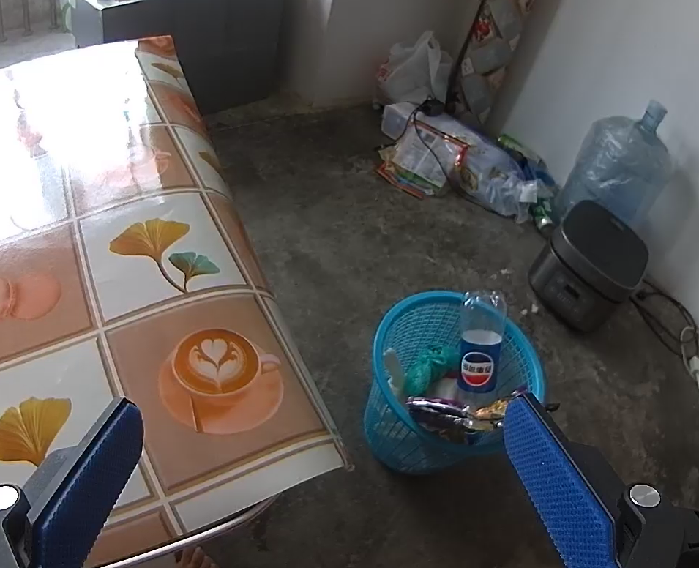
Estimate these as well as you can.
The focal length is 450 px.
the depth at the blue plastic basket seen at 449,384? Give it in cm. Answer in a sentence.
From the viewpoint of this photo, the blue plastic basket seen at 449,384 is 66.0 cm away.
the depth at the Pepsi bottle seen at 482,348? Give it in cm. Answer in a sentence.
From the viewpoint of this photo, the Pepsi bottle seen at 482,348 is 60.7 cm away.
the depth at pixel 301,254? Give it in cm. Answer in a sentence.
From the viewpoint of this photo, pixel 301,254 is 93.1 cm away.
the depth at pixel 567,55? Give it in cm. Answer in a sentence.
From the viewpoint of this photo, pixel 567,55 is 116.4 cm away.
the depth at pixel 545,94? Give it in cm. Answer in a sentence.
From the viewpoint of this photo, pixel 545,94 is 129.0 cm away.
